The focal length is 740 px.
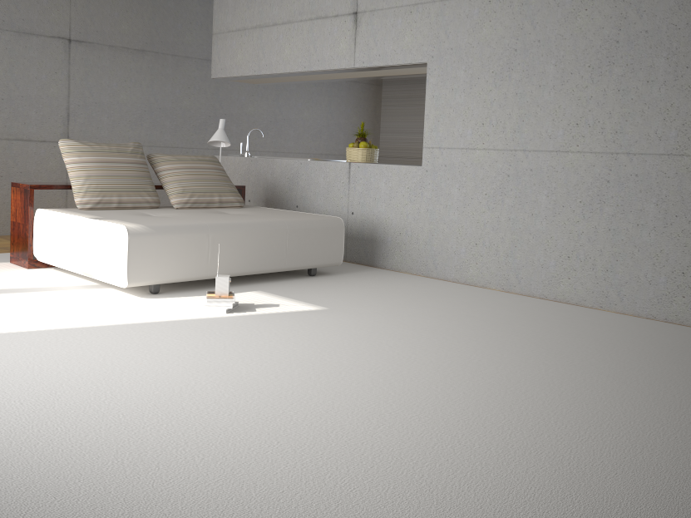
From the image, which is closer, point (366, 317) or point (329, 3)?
point (366, 317)

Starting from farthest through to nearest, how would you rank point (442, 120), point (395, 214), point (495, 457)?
1. point (395, 214)
2. point (442, 120)
3. point (495, 457)

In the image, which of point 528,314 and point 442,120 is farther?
point 442,120

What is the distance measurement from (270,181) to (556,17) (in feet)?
12.5

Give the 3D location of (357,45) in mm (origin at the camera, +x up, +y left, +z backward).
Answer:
(2131, -124, -7198)

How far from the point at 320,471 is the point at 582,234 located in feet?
12.3

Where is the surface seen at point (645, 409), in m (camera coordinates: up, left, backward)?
(-0.67, -1.35, -3.34)

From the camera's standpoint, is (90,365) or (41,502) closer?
(41,502)

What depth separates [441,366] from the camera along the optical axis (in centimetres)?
389

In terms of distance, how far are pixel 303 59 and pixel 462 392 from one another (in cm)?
522

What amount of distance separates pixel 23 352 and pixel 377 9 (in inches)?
185

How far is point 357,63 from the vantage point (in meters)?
7.22

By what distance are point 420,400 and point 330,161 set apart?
4.58m

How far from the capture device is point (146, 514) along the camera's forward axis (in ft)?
7.30

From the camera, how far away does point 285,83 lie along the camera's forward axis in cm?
919

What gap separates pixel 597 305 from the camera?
18.4 ft

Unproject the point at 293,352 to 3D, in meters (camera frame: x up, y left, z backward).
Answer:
(-0.50, 0.28, -4.02)

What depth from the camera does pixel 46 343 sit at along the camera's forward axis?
13.1ft

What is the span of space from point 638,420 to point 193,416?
1877mm

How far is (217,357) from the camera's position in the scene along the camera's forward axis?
387cm

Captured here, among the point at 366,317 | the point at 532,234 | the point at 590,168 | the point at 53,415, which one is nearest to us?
the point at 53,415

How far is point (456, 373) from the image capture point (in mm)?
3769

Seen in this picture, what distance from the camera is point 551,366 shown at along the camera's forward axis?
3982 mm
